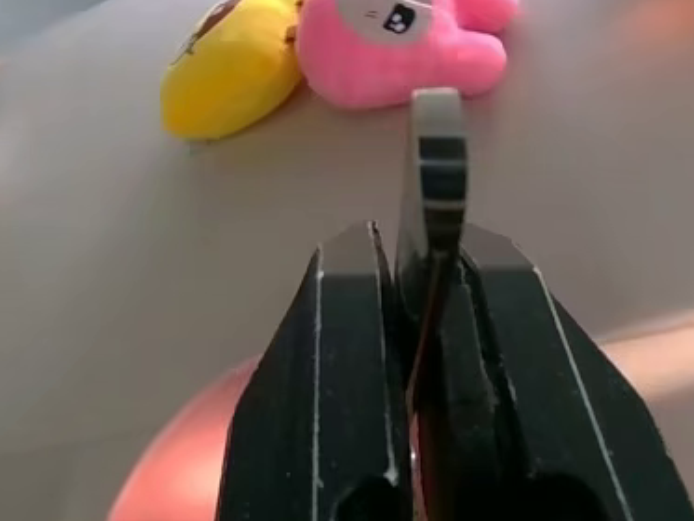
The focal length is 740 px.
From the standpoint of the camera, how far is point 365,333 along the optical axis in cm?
6.9

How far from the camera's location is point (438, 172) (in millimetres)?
61

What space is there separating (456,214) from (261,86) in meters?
0.304

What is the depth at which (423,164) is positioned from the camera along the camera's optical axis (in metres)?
0.062

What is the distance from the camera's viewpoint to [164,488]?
220mm

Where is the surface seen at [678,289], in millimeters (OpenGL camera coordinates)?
(102, -9, -230)

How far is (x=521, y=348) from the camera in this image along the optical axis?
67 millimetres

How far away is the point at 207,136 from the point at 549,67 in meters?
0.177

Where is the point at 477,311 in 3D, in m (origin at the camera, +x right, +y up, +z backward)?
(0.013, -0.005, -0.073)

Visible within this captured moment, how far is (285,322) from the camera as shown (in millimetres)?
73

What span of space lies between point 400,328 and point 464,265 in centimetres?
1.1

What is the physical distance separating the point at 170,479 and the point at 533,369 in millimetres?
179

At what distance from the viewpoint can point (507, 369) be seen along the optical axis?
0.065 m

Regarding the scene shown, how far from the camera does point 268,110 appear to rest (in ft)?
1.209

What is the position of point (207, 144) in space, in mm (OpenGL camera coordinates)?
(-77, 64, -400)

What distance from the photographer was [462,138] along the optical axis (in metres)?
0.063
